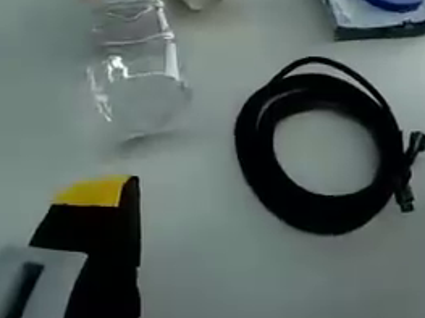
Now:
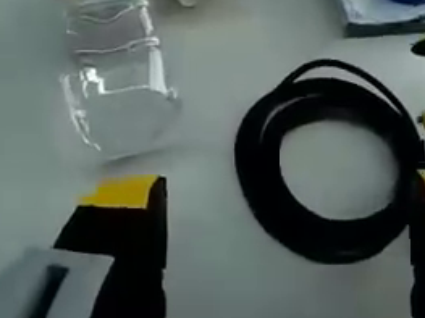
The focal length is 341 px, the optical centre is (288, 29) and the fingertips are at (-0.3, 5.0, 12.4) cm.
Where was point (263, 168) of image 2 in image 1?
[259, 151]
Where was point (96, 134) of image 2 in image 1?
[118, 115]
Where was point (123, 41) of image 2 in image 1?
[144, 35]
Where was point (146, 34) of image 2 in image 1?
[162, 30]
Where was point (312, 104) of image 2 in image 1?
[303, 96]
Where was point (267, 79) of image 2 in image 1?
[262, 76]
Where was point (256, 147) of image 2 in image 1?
[252, 133]
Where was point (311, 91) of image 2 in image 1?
[302, 85]
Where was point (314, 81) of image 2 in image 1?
[304, 76]
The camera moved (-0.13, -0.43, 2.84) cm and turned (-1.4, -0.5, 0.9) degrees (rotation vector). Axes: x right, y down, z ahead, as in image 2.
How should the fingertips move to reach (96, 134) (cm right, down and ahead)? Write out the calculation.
In image 1: (118, 115)
Lens distortion: too large to triangulate
Depth: about 13.0 cm
Right of the camera: about -8.6 cm
Down from the camera: about 4.7 cm
From the fingertips = (right, down, depth) - fingertips = (-8.6, 4.7, 13.0) - (-0.3, 5.0, 12.4) = (-8.3, -0.3, 0.6) cm
Would closing now pinch that exact spot? no
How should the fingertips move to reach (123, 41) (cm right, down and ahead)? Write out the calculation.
In image 1: (144, 35)
Lens distortion: too large to triangulate
Depth: about 13.4 cm
Right of the camera: about -7.1 cm
Down from the camera: about 0.5 cm
From the fingertips = (right, down, depth) - fingertips = (-7.1, 0.5, 13.4) - (-0.3, 5.0, 12.4) = (-6.8, -4.5, 1.0) cm
Would closing now pinch that exact spot? no
